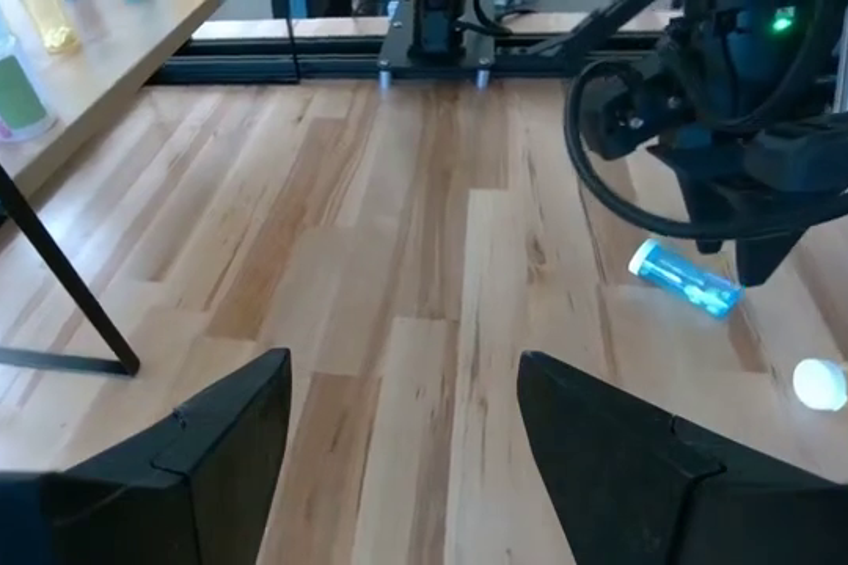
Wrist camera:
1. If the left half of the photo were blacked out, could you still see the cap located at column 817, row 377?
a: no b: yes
b
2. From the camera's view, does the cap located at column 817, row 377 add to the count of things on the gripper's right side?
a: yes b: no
a
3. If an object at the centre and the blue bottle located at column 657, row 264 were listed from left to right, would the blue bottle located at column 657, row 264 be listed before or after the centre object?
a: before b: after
b
